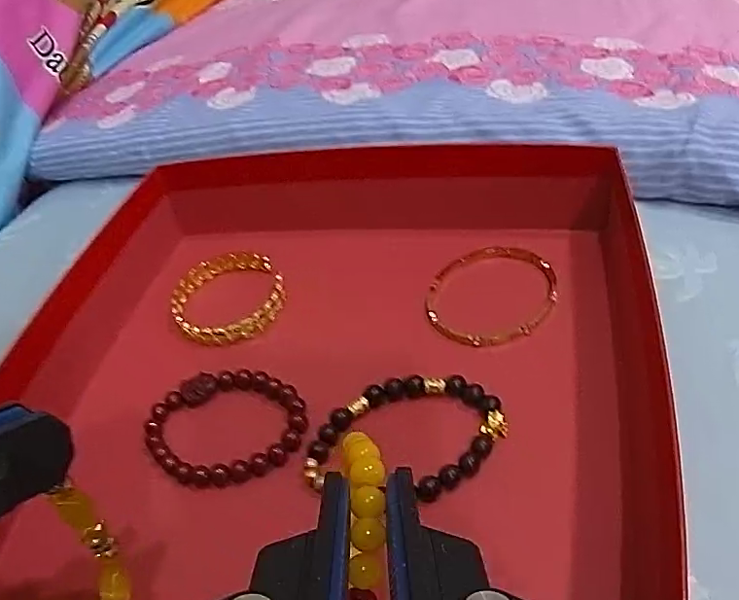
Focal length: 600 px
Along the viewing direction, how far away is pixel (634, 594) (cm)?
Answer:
About 14.6 cm.
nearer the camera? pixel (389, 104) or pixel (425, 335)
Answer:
Pixel (425, 335).
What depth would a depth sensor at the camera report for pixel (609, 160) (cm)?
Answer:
About 25.5 cm.
